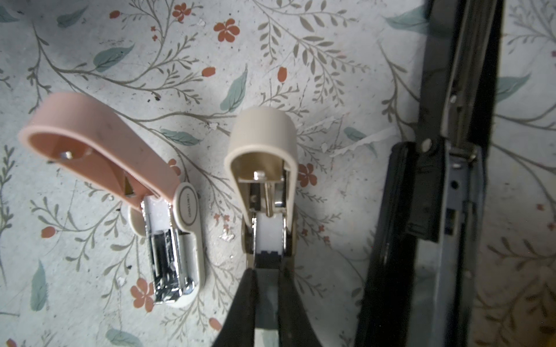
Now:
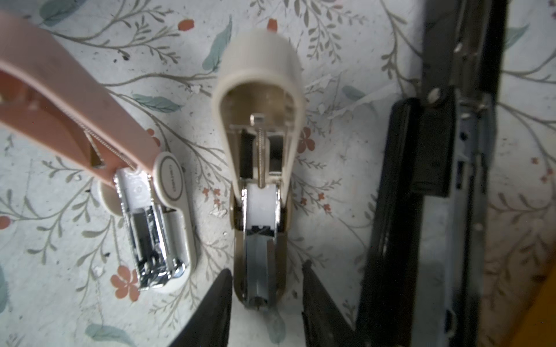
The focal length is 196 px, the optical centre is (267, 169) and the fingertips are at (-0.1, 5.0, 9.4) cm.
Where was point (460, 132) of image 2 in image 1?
[450, 181]
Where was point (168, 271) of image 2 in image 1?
[180, 288]
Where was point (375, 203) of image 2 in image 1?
[373, 238]
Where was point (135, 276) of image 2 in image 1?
[151, 289]
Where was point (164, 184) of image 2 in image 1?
[182, 211]
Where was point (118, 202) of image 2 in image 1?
[143, 224]
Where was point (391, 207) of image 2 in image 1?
[386, 246]
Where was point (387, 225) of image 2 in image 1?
[382, 263]
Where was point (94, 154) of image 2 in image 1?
[128, 185]
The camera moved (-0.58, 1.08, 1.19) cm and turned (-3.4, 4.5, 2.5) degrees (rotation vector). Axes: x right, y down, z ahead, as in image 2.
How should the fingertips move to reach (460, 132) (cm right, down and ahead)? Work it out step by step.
In image 1: (450, 181)
Lens distortion: small
Corrected for the turn = (450, 181) rotated by (3.4, -4.5, -2.5) degrees = (423, 162)
Parallax in x = 423 - 460 = -37 px
Pixels from centre = 423 - 267 = 156 px
Depth = (focal length × move right - pixels from centre × move ahead) / parallax = (196 × (-0.58) - 156 × 1.19) / (-37) = (-113.68 - 185.64) / (-37) = -299.32 / (-37) = 8.1 cm
Right of the camera = (x - centre x) × depth / focal length = (460 - 267) × 8.1 / 196 = 8.0 cm
Down from the camera = (y - centre y) × depth / focal length = (132 - 169) × 8.1 / 196 = -1.5 cm
From the fingertips = (right, down, depth) - fingertips = (8.0, -1.5, 8.1) - (-0.1, 5.0, 9.4) = (8.1, -6.5, -1.3) cm
Between the fingers? no
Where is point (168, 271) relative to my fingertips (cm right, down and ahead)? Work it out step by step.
In image 1: (180, 288)
Lens distortion: small, but non-square pixels can throw off triangulation
Depth by eye ≈ 9.5 cm
Right of the camera ≈ -4.8 cm
Down from the camera ≈ 4.7 cm
From the fingertips = (right, down, depth) - fingertips = (-4.8, 4.7, 9.5) - (-0.1, 5.0, 9.4) = (-4.7, -0.3, 0.1) cm
Between the fingers? maybe
